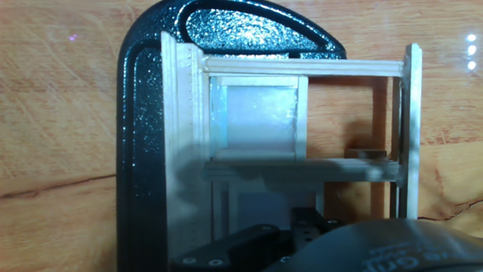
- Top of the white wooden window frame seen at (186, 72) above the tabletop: 4.3 centimetres.
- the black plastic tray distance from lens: 20.7 centimetres.
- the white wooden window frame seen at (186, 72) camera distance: 19.2 centimetres.
